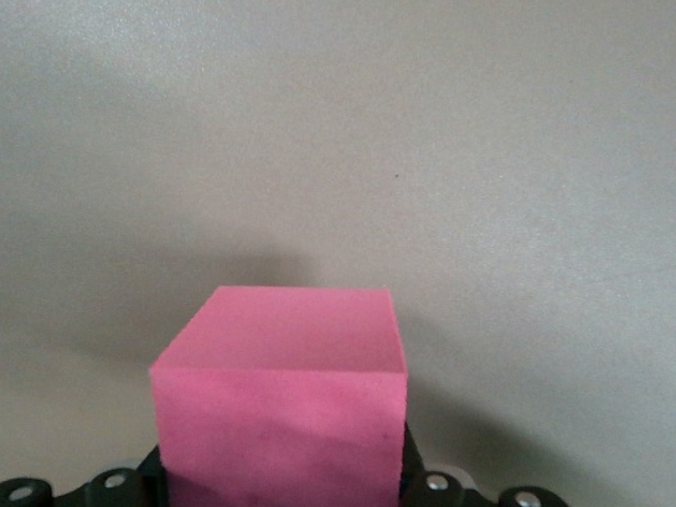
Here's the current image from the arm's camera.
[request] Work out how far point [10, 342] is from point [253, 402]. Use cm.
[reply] Approx. 16.5 centimeters.
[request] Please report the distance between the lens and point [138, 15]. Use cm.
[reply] Approx. 19.1 centimeters.
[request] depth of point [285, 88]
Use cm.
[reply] Approx. 20.1 centimeters.
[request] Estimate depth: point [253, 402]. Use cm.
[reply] Approx. 10.5 centimeters.
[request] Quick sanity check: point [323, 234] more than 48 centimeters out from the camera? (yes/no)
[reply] No.
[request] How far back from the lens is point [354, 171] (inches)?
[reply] Approx. 8.2 inches.
